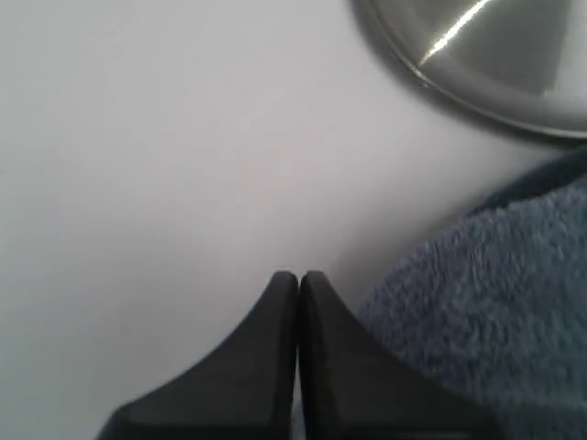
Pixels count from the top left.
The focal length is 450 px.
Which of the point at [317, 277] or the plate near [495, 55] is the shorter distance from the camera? The point at [317, 277].
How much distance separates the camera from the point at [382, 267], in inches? 9.7 in.
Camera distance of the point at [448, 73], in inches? 9.9 in.
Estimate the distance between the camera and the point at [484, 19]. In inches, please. 10.0 in.
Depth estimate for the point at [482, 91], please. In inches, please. 9.7 in.
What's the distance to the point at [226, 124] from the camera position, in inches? 10.9 in.
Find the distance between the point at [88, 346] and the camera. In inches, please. 10.7 in.
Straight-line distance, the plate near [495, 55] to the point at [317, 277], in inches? 7.9 in.
